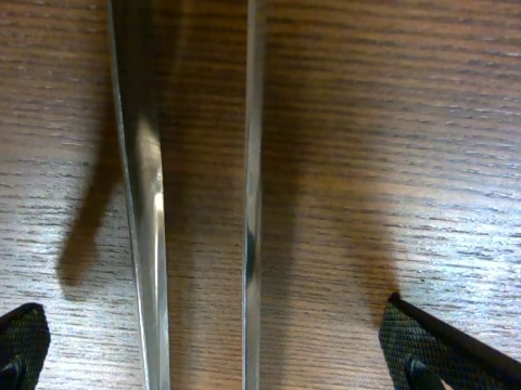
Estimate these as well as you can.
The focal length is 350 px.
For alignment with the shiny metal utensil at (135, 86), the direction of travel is left.
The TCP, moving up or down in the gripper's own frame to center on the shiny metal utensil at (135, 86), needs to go 6.0 cm up.
